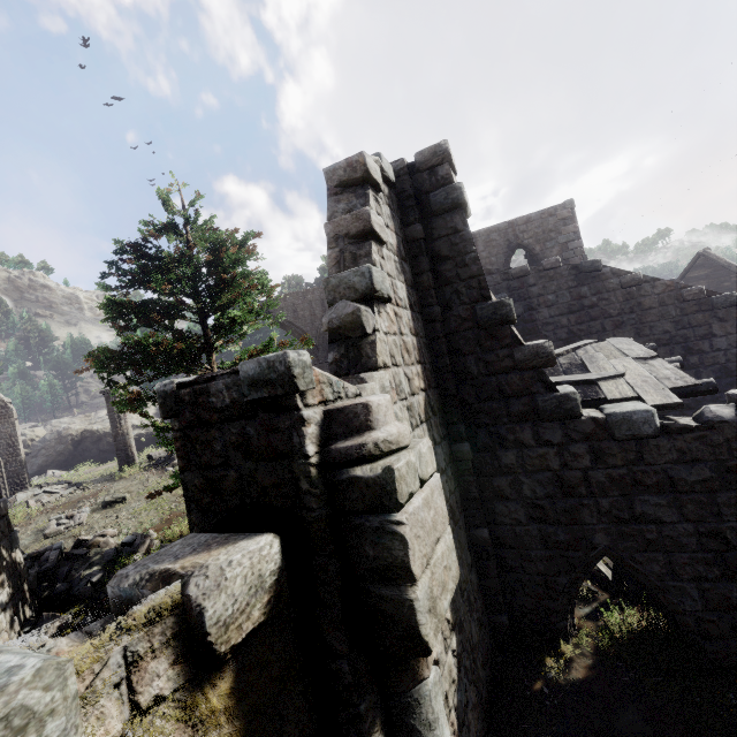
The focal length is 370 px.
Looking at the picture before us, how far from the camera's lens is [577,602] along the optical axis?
301 inches

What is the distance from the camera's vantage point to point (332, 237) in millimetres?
5469

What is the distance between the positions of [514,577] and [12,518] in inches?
864

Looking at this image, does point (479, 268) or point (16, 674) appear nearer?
point (16, 674)

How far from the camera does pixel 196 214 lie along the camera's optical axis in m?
11.2

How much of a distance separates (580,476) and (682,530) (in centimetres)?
159

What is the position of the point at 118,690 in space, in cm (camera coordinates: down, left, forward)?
(133, 103, 152)

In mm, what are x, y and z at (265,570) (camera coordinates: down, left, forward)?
(1198, 611, 2184)

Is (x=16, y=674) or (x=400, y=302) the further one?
(x=400, y=302)

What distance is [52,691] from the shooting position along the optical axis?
1.26 metres

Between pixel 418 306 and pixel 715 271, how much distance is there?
81.3 ft

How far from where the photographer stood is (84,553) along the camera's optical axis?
11828 millimetres

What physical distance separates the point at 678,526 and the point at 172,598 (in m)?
7.37

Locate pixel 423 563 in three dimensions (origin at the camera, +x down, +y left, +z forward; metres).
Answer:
(1.33, -0.37, 2.51)

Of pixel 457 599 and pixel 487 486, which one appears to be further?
pixel 487 486

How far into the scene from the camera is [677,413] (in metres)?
13.3

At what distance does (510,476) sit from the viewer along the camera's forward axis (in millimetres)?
6949

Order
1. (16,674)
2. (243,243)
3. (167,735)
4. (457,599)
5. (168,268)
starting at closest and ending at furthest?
(16,674) < (167,735) < (457,599) < (168,268) < (243,243)

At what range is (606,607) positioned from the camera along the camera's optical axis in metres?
7.40

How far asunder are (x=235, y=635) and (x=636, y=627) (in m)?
8.22

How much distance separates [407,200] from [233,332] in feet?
23.4

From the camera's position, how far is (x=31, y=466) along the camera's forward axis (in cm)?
3019

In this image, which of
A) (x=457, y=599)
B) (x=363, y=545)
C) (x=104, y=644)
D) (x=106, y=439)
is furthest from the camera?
(x=106, y=439)
